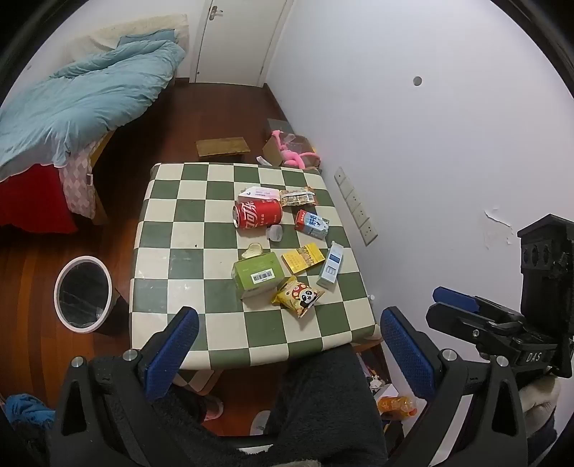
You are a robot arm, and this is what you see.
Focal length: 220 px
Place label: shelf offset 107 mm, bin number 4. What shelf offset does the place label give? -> 107 mm
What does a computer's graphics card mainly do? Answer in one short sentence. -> It processes and produces the images shown on the screen.
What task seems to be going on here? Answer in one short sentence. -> Someone seems to be using robot grippers to handle small packaged items on a table.
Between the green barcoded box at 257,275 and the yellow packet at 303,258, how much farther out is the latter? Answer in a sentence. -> Measured from the camera, the yellow packet at 303,258 sits behind the green barcoded box at 257,275 by 0.128 m.
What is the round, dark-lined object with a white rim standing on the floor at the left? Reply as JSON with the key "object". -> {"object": "trash bin"}
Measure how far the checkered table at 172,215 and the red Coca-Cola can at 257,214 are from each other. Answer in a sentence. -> The real-world distance between the checkered table at 172,215 and the red Coca-Cola can at 257,214 is approximately 0.221 m.
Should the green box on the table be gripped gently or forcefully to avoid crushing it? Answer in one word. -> Gently
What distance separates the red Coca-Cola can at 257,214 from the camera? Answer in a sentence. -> Measured from the camera, the red Coca-Cola can at 257,214 is 0.509 m away.
